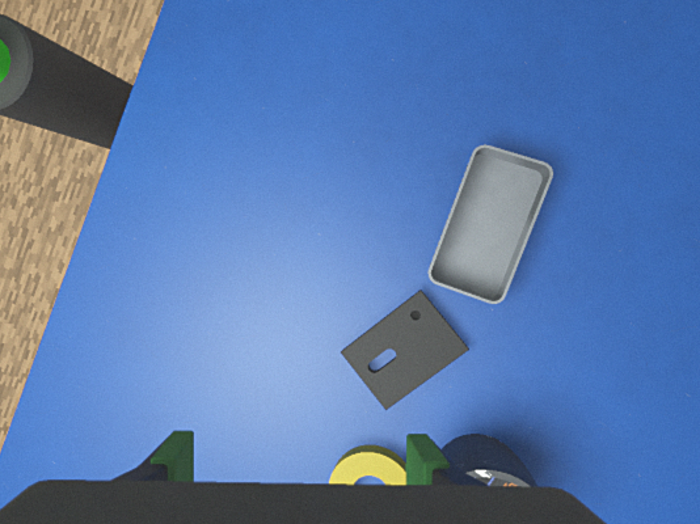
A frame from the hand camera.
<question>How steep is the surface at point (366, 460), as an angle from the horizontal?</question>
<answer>~1°.</answer>
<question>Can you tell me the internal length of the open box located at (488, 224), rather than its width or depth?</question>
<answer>~0.11 metres.</answer>
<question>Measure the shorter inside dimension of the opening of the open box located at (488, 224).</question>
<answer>~0.06 metres.</answer>
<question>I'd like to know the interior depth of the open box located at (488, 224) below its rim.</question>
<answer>~0.03 metres.</answer>
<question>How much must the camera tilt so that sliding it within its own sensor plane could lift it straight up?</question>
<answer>~82°.</answer>
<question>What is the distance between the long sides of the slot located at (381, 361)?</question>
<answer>~0.01 metres.</answer>
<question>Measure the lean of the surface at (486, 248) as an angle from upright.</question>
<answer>~90°.</answer>
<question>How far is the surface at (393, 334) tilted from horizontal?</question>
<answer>~0°.</answer>
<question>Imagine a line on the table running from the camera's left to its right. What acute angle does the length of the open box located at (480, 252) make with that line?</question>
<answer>~70°.</answer>
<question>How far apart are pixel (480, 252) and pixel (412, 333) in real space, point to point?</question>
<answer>~0.09 metres.</answer>
